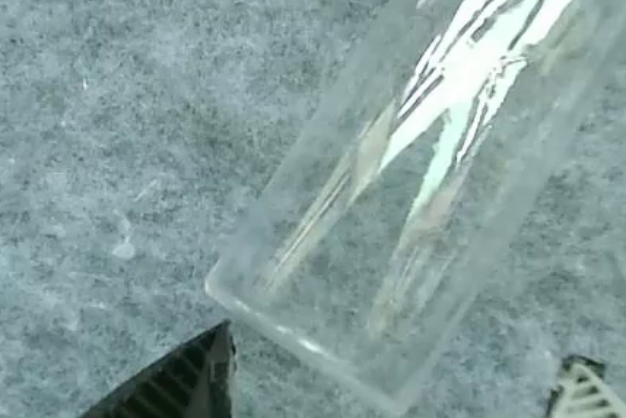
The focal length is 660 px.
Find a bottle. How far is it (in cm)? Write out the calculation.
Position in the image: (428, 146)
Opposite edges: (347, 59), (544, 186)
Apparent span = sqrt((544 - 347)^2 + (186 - 59)^2) = 234 px
Physical span ≈ 4.9 cm
Depth = focal length * physical span / apparent span = 660 * 4.9 / 234 = 13.8 cm
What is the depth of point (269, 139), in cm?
14.3
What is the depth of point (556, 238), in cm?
13.6
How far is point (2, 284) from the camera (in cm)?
14.2
